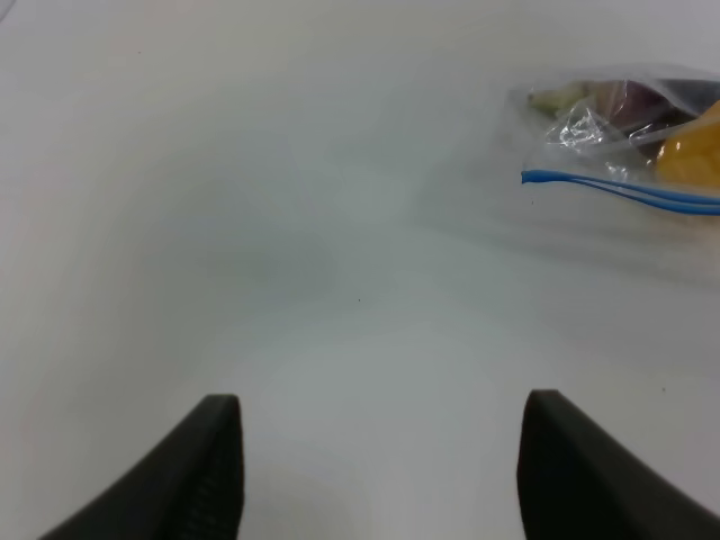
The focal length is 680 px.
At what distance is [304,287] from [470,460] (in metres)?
0.126

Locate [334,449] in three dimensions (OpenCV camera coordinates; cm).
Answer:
(-1.1, 8.5, 32.0)

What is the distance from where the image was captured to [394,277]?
15.15 inches

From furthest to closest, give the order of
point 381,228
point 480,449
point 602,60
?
point 602,60, point 381,228, point 480,449

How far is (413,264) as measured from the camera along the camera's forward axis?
39.1cm

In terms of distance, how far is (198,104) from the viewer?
461mm

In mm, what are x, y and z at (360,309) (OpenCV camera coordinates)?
(1, 24, 369)

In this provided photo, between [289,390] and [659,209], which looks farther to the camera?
[659,209]

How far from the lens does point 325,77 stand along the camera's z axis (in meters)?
0.490

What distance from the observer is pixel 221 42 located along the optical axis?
0.505 metres

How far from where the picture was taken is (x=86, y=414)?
320 millimetres

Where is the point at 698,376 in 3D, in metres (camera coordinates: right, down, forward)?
(0.177, 0.058, 0.361)

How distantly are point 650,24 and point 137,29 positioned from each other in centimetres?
40.6

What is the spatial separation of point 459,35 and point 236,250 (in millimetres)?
269

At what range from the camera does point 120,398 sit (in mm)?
326

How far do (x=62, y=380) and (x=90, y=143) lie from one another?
0.547 feet

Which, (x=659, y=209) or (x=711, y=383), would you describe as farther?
(x=659, y=209)

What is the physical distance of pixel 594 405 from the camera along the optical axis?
0.345m

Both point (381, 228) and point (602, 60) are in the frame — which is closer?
point (381, 228)

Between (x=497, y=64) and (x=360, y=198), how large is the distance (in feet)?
0.586

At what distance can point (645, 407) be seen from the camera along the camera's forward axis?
347 millimetres

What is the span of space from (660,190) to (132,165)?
1.049ft

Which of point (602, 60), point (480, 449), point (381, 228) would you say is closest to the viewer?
point (480, 449)
